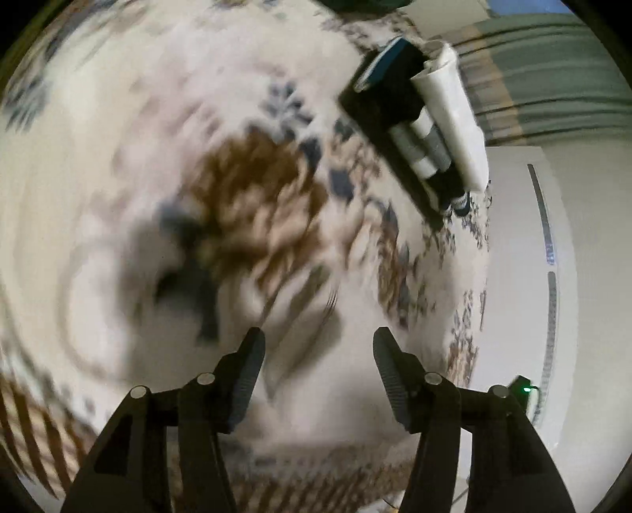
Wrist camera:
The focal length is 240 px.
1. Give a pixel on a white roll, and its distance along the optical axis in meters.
x=454, y=107, 0.23 meters
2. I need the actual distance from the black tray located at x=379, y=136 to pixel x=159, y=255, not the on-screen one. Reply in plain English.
The distance from the black tray located at x=379, y=136 to pixel x=159, y=255 is 0.32 meters.
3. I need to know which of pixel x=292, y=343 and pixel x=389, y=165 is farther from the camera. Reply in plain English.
Looking at pixel x=292, y=343 and pixel x=389, y=165, the one further back is pixel x=389, y=165.
